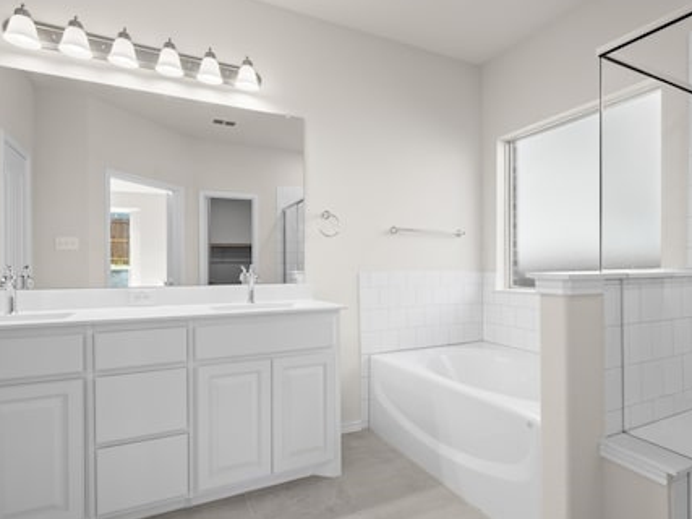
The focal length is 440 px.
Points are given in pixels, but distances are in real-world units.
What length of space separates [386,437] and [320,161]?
69.7 inches

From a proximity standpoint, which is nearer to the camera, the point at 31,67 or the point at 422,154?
the point at 31,67

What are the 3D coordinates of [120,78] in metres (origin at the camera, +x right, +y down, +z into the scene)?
(-1.16, -0.93, 2.40)

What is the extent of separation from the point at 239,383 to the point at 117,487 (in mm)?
605

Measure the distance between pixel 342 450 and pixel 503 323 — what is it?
4.86 feet

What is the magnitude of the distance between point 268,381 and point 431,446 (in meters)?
0.91

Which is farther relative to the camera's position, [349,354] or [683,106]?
[349,354]

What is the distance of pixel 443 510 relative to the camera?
6.29 feet

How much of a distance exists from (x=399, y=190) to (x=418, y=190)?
0.17 meters

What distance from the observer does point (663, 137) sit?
208 cm

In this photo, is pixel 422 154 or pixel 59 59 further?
pixel 422 154

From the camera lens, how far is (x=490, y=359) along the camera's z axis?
2.95 metres

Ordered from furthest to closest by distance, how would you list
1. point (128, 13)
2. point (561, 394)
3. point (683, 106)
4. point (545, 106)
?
1. point (545, 106)
2. point (128, 13)
3. point (683, 106)
4. point (561, 394)

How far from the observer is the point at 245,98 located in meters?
2.67

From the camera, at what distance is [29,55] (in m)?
2.23

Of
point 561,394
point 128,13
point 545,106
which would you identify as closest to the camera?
point 561,394

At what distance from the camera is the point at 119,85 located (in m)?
2.40

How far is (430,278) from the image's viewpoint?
318 centimetres

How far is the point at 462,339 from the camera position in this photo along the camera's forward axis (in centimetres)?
327

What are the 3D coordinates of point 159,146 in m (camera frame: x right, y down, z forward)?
(-1.00, -0.61, 2.50)

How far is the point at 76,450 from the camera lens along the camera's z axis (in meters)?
1.77

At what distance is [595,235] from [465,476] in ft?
5.54

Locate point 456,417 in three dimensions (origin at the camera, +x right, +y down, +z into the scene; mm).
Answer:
(532, 756, 2048)
